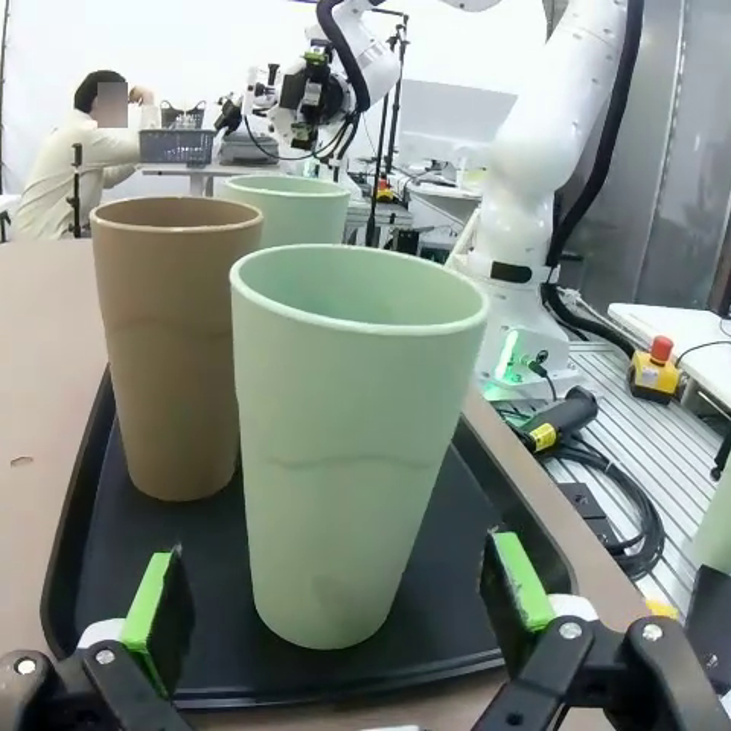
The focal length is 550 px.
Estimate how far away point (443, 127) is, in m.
2.093
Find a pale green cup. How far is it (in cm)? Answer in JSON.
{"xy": [358, 338], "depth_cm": 14.5}
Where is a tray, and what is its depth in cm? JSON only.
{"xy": [436, 638], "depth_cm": 23.3}
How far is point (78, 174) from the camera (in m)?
1.795
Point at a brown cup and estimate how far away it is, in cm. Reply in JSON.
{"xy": [165, 252], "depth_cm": 21.9}
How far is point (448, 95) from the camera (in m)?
2.037
